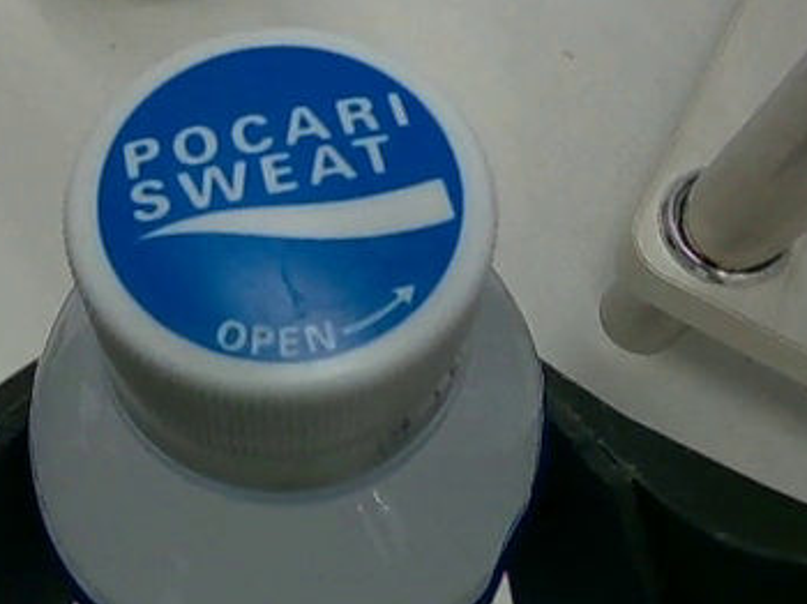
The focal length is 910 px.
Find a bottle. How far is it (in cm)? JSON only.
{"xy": [287, 416], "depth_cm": 7.1}
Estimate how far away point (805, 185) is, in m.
0.173
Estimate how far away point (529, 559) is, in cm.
11.6
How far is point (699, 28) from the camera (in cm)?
31.0
